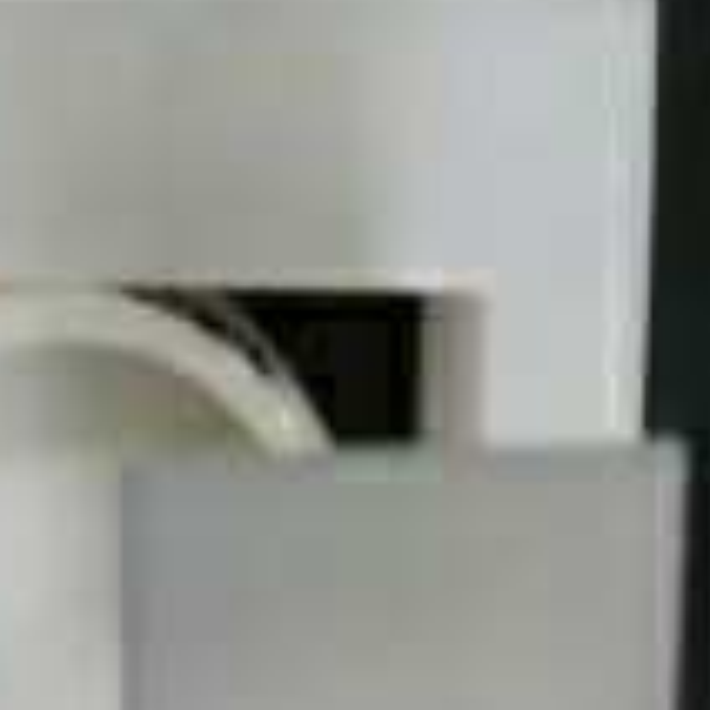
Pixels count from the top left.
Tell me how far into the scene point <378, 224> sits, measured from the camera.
12.5 centimetres

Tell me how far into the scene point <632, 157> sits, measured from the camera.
13.0 centimetres

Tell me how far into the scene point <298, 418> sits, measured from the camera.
13.1 centimetres

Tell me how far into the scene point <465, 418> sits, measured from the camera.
13.6 centimetres

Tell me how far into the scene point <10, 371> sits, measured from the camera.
13.9 centimetres

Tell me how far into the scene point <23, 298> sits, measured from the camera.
11.9 centimetres

